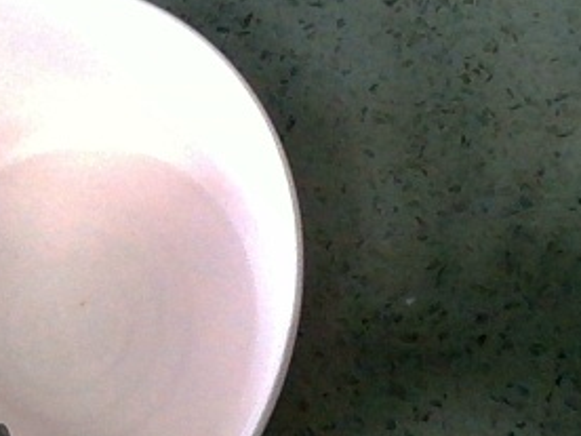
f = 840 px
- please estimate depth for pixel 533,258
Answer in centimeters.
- about 17.1 centimeters
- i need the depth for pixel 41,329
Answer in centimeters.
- about 18.2 centimeters
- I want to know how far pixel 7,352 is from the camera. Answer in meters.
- about 0.181 meters
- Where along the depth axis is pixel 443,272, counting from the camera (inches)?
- about 6.8 inches
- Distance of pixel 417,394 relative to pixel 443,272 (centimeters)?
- about 2.6 centimeters
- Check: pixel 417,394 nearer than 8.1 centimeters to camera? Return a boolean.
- false
